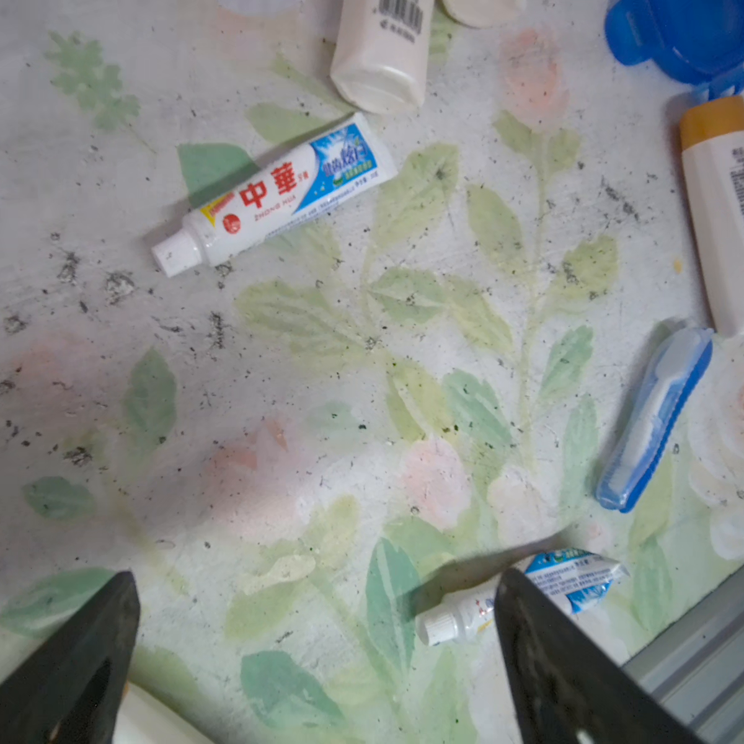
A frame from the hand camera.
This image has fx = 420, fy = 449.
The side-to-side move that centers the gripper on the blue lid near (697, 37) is 21.0 cm right.
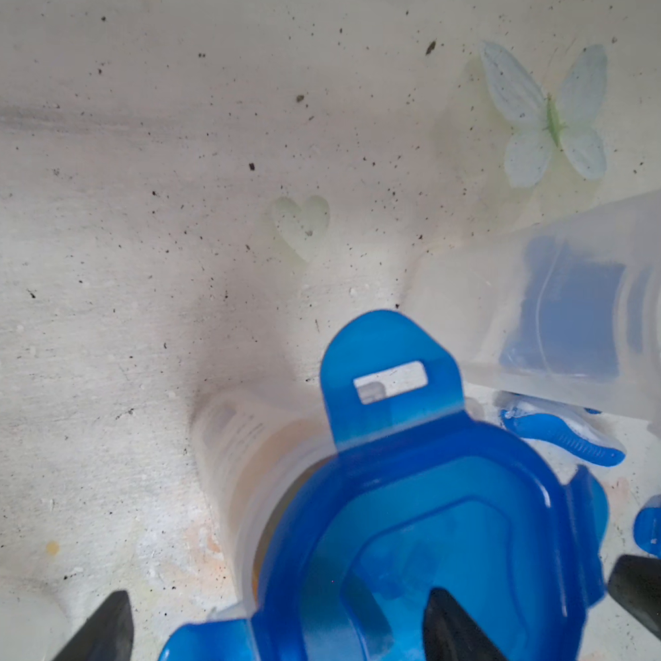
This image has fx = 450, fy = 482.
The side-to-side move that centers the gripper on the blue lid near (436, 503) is 3.5 cm right.
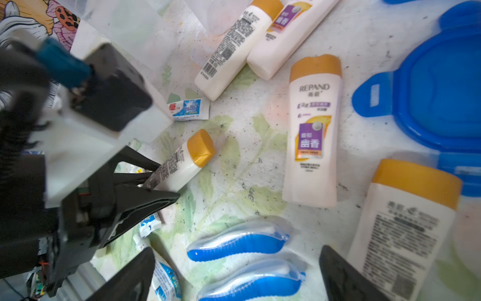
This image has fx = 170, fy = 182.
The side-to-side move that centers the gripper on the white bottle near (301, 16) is 5.9 cm right.
